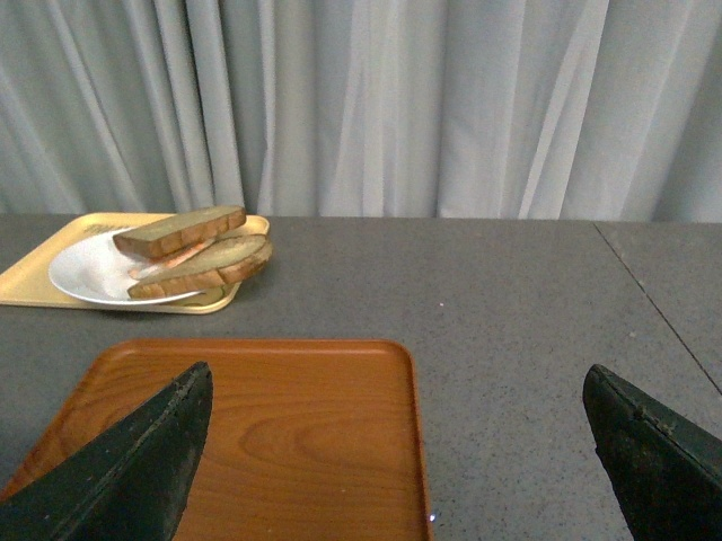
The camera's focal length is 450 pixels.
What 3D move, in the hand's own frame, puts the fingertips on the brown tray at x=314, y=453? 4.5 cm left, 22.7 cm down, 15.8 cm forward.
